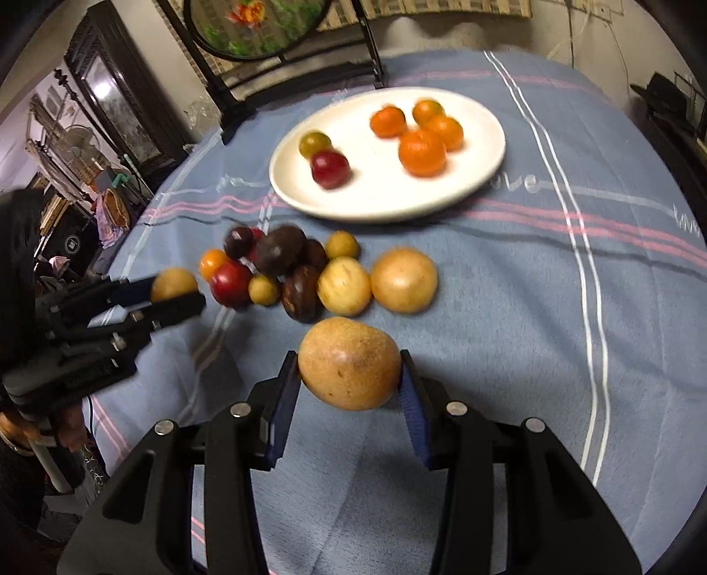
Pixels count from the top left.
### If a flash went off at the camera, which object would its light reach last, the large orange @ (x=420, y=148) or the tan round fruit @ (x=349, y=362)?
the large orange

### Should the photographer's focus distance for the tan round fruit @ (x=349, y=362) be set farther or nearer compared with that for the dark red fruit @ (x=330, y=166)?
nearer

